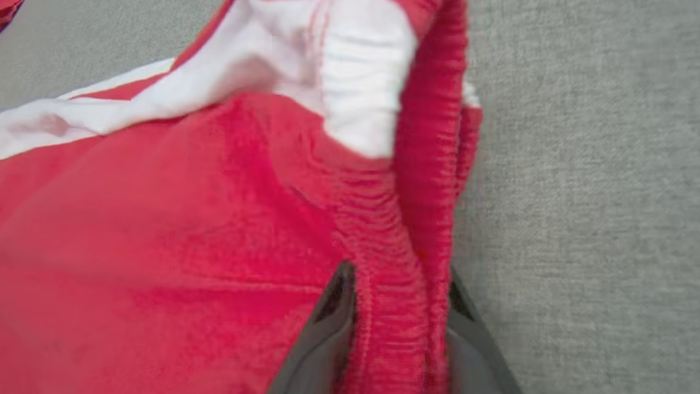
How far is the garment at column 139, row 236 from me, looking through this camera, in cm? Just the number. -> 12.2
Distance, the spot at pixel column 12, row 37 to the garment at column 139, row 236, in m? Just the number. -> 0.337
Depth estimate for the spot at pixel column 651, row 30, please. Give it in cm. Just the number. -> 8.5
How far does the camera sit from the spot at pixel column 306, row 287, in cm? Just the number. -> 9.9
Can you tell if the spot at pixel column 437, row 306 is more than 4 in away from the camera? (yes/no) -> no
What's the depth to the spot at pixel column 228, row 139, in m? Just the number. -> 0.114
